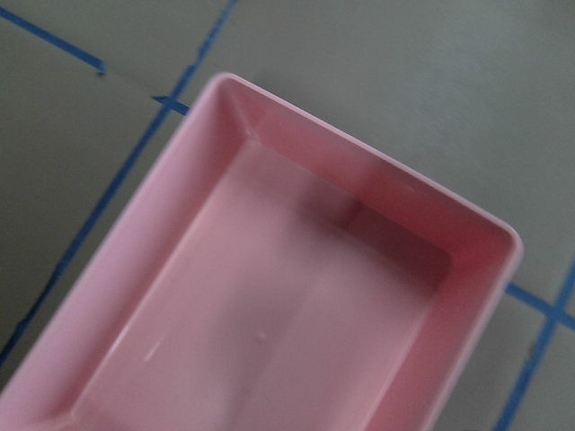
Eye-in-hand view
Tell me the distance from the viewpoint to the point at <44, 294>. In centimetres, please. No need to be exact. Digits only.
40
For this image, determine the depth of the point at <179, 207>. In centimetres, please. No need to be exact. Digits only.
36
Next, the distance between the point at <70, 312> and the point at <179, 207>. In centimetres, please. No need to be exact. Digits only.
12
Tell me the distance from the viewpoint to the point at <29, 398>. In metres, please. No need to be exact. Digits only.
0.31
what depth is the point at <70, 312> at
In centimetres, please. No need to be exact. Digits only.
30
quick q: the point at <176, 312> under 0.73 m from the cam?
Yes
